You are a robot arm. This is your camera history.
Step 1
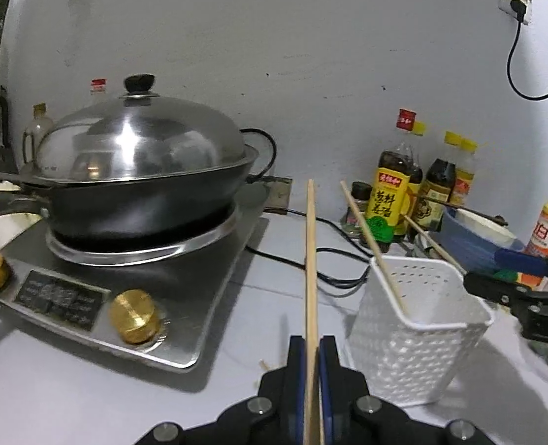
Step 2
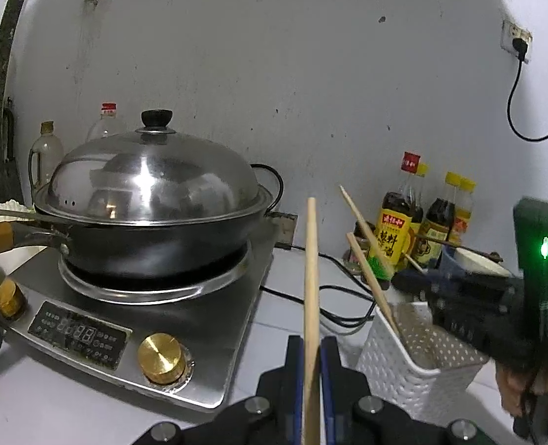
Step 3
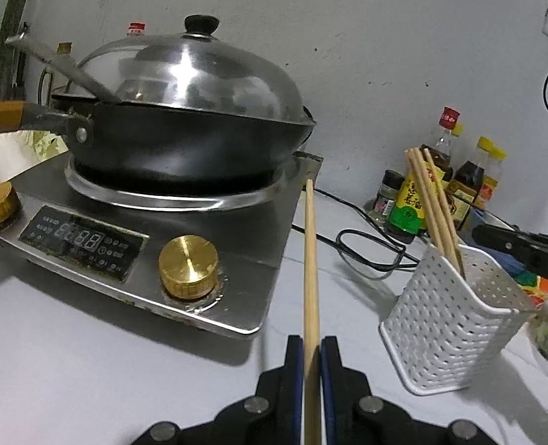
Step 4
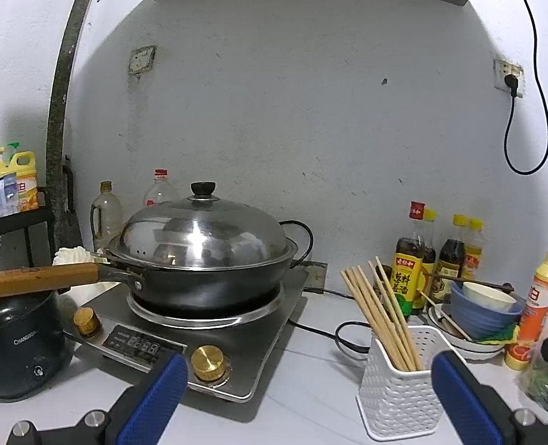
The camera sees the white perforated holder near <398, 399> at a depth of twenty-six centimetres.
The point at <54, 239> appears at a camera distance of eighty-one centimetres.
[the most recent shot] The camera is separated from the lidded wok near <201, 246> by forty centimetres.
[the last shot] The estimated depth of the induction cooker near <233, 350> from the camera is thirty-five centimetres.
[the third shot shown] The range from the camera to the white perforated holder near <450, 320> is twenty centimetres.
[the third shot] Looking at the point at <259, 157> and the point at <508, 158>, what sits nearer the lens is the point at <259, 157>.
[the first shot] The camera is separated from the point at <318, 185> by sixty-three centimetres.
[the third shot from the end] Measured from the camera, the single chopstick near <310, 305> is fourteen centimetres away.
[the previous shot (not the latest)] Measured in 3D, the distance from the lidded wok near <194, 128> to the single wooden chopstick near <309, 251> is thirteen centimetres.
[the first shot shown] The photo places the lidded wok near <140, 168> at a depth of twenty-seven centimetres.
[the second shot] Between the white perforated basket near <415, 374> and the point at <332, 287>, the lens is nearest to the white perforated basket near <415, 374>.
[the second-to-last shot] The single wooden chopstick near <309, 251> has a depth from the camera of seventeen centimetres.
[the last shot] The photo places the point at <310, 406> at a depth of thirty-five centimetres.
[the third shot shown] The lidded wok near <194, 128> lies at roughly twenty-two centimetres from the camera.
